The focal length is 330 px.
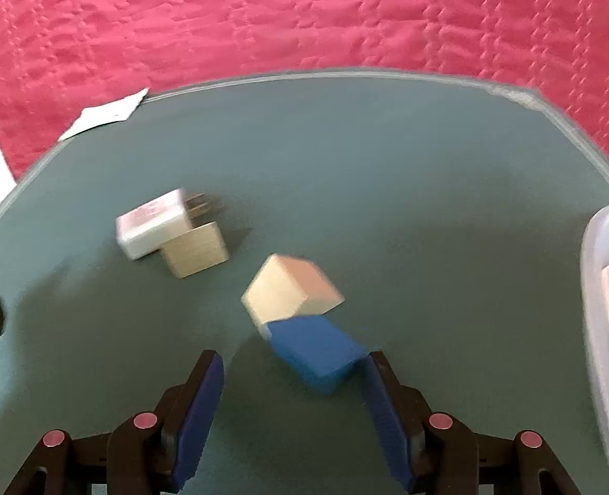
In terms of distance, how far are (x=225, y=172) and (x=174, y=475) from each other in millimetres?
211

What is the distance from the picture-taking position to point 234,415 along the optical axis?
110mm

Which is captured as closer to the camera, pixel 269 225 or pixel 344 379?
pixel 344 379

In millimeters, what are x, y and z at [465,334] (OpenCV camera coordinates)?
(70, 36, 125)

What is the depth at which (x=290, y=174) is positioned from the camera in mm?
224

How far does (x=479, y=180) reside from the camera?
0.672ft

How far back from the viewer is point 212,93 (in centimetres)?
39.5

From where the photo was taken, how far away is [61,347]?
0.441 feet

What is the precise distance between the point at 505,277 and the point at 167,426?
0.161 m

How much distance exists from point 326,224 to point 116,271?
128mm

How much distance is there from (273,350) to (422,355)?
0.203 feet

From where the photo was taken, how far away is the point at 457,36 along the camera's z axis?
1.289 feet

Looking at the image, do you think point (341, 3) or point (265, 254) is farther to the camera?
point (341, 3)

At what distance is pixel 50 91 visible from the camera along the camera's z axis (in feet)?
1.513

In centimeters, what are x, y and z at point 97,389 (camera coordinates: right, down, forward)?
(-9.6, 6.5, 11.8)

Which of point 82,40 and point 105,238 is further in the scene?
point 82,40

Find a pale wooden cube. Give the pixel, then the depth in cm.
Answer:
[290,293], 12.9 cm

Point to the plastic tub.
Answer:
(606, 338)

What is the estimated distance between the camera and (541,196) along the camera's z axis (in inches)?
7.47

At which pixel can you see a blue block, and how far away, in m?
[316, 351], 0.114 m
